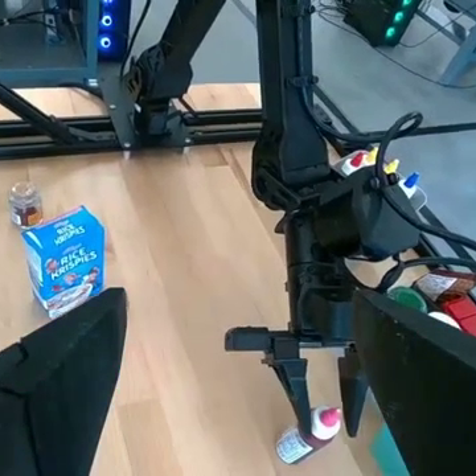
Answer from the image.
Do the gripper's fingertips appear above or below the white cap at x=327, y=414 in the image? The gripper's fingertips appear above the white cap at x=327, y=414 in the image.
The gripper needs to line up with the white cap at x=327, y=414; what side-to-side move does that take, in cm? Maybe 10.2 cm right.
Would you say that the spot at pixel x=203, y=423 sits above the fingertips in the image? No.
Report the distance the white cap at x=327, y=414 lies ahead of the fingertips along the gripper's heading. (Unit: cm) That'd be 21.4 cm.
